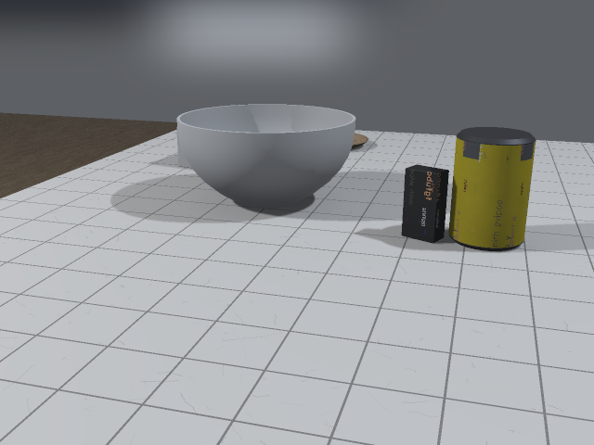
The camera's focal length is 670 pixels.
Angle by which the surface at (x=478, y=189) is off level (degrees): 90°
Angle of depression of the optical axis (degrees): 18°
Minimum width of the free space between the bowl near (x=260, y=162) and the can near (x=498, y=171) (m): 0.129m
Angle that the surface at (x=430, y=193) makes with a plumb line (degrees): 0°
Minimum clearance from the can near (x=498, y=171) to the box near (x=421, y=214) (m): 0.005m
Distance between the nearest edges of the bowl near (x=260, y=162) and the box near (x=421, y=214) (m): 0.093m
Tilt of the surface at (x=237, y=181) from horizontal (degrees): 56°
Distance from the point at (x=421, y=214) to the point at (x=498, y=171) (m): 0.088m
